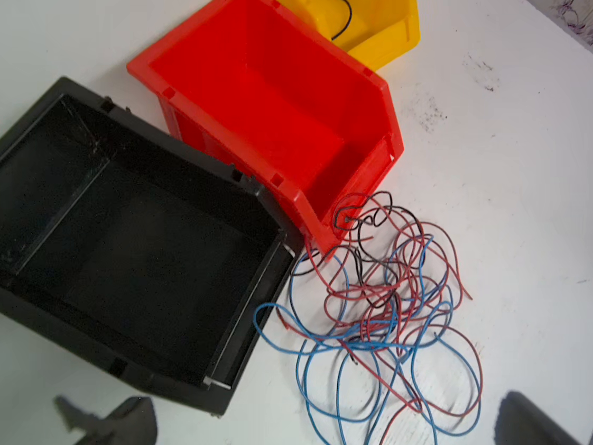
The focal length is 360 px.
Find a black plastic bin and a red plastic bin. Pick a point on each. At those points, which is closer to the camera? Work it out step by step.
Black plastic bin: at (109, 236), depth ≈ 26.3 cm
Red plastic bin: at (267, 97), depth ≈ 33.7 cm
Compare the depths: 26.3 < 33.7
Closer: black plastic bin
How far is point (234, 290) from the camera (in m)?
0.27
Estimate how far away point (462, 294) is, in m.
0.28
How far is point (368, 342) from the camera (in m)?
0.27
